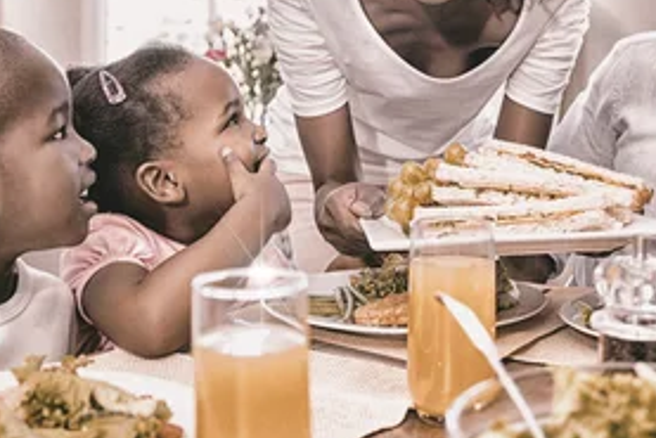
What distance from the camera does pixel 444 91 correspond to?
223cm

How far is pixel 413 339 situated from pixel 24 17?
2.94 meters

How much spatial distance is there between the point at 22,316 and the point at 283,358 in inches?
26.2

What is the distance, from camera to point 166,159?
162cm

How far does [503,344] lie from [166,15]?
8.37ft

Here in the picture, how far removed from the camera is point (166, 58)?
5.45 ft

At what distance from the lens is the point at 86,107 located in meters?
1.68

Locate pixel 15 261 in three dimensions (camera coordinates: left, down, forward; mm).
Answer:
(388, 51, 1383)

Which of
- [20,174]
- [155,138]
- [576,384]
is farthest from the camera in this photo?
[155,138]

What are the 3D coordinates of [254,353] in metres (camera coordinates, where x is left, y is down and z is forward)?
(0.05, 0.09, 0.75)

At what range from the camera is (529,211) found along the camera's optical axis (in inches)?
55.6

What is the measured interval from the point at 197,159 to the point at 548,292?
0.56 metres

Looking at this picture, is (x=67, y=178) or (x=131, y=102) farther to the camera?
(x=131, y=102)

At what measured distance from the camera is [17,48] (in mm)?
1310

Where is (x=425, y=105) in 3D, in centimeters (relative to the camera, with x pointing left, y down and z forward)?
(-21, -25, 229)

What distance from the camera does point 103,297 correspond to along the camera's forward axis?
52.8 inches

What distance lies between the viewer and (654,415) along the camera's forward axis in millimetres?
656

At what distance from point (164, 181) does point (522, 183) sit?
53 centimetres

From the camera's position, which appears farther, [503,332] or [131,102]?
[131,102]

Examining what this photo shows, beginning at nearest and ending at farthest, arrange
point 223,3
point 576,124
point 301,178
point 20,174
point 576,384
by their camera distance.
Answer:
1. point 576,384
2. point 20,174
3. point 576,124
4. point 301,178
5. point 223,3

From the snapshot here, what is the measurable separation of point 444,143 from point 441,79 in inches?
7.8

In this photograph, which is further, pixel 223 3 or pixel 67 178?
pixel 223 3

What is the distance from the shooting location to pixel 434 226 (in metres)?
1.06
